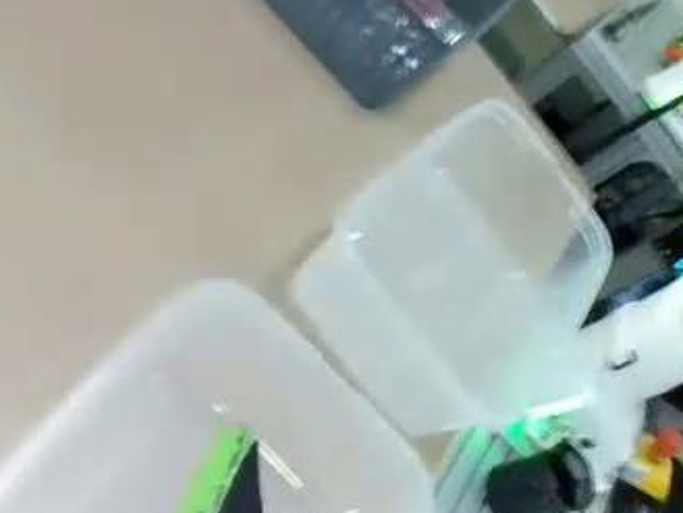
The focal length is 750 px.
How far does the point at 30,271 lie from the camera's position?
481mm

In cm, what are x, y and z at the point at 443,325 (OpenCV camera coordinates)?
(9.2, 6.3, 68.2)

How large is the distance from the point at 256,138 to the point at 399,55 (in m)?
0.168

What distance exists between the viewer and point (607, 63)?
154.5 centimetres

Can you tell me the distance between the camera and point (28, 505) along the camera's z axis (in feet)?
1.348

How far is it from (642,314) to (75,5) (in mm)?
674

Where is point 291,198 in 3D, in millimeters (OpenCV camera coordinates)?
(-43, -50, 647)

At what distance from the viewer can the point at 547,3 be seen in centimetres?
150.8

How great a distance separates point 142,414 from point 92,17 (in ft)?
1.120

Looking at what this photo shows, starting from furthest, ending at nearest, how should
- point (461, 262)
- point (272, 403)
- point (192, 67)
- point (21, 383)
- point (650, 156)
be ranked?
point (650, 156) > point (461, 262) > point (192, 67) > point (272, 403) > point (21, 383)

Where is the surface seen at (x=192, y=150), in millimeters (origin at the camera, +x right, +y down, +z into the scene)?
(-124, -87, 608)

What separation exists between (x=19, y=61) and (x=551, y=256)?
594mm

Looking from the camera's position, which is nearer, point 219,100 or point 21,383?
point 21,383

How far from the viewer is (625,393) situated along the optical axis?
830 millimetres

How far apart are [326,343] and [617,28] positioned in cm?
141.6

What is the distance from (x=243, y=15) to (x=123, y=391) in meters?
0.406

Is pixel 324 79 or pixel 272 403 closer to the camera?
pixel 272 403

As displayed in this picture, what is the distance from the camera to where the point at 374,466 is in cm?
48.9

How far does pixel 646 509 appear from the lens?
90.4cm

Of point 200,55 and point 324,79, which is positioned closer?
point 200,55

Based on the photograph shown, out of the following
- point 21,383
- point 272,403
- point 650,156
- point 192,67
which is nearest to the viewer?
point 21,383

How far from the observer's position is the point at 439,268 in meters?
0.716

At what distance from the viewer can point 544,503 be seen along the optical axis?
2.497 ft
